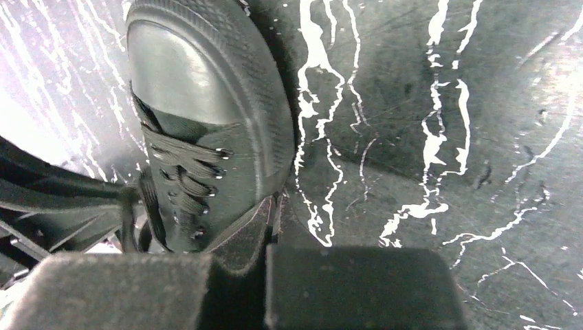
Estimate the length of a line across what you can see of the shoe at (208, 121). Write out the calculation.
Physical size ~ 7.7 cm
Opposite edges: (142, 128), (290, 114)
Apparent size = sqrt((290 - 142)**2 + (128 - 114)**2) = 149 px
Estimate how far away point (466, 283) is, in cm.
17.1
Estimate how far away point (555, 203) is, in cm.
12.2
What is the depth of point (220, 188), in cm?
16.8
